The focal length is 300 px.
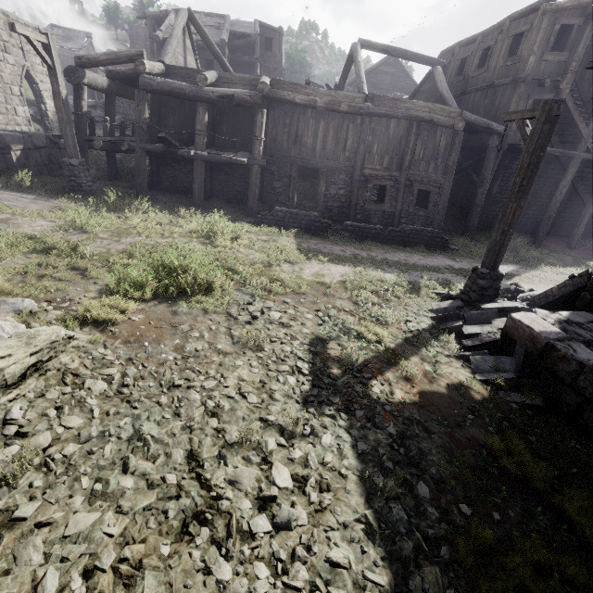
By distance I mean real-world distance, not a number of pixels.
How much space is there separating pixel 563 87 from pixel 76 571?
74.0 ft

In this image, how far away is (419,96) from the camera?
1833 cm

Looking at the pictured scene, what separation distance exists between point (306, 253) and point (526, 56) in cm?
1497

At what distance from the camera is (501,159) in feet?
58.0

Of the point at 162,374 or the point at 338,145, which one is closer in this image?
the point at 162,374

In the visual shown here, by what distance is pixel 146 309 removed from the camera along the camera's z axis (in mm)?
5461

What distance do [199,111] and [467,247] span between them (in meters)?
13.7

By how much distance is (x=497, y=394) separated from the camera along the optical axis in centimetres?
489

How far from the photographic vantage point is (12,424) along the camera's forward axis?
3164 millimetres

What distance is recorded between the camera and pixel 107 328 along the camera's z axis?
4762mm

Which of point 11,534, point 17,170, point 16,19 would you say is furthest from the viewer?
point 16,19

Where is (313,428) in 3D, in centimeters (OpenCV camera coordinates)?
(22, 169, 380)

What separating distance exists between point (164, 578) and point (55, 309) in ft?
14.6

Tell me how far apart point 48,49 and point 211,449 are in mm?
13268

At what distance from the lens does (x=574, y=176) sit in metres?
18.4

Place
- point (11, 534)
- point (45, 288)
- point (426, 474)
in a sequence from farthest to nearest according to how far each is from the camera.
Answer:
point (45, 288)
point (426, 474)
point (11, 534)

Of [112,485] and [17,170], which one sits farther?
[17,170]

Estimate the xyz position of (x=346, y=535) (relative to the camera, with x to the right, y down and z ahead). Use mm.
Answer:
(482, 2277, 2830)

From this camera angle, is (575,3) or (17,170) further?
(575,3)

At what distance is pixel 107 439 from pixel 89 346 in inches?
68.3

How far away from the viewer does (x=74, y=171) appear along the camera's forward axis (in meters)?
10.9

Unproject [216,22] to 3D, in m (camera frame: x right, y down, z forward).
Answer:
(-6.66, -22.74, 24.62)

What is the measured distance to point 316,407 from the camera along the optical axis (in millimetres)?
4121
